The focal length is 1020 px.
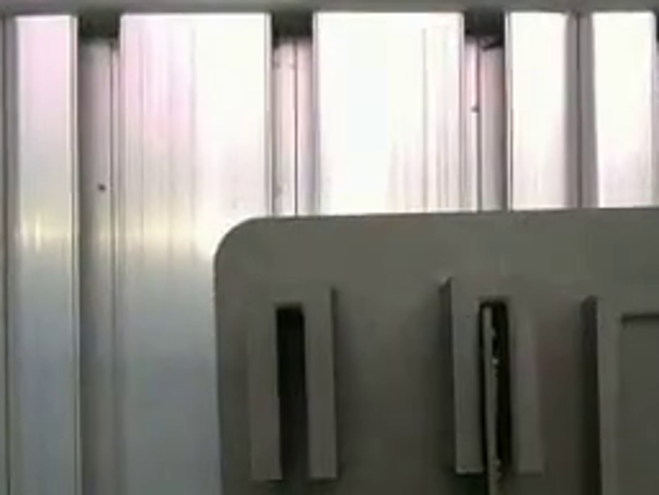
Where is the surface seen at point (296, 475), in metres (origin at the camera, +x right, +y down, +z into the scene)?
(-0.007, 0.045, 0.198)

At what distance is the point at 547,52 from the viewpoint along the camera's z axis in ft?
0.706

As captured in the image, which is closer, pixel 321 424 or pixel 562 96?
pixel 321 424

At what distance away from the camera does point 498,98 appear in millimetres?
216

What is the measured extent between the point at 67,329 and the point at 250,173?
0.049 m

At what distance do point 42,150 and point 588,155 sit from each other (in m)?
0.113

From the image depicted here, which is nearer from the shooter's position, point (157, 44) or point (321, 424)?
point (321, 424)

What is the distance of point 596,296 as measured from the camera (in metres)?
0.191

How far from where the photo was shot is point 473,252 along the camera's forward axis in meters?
0.202

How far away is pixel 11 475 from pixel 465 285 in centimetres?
10.1

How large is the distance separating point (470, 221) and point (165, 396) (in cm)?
7.1

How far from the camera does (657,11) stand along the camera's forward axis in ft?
0.707

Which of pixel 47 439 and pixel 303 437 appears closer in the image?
pixel 303 437

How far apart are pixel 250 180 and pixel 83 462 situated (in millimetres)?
68

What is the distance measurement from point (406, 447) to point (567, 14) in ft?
0.317

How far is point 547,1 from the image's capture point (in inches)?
8.50

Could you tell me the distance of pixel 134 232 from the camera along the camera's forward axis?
0.213 meters

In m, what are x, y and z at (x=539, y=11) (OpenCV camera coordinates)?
(0.044, -0.049, 0.217)

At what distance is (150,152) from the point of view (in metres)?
0.215

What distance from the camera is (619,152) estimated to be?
211mm

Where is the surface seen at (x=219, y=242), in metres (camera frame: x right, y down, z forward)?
(-0.022, -0.001, 0.212)
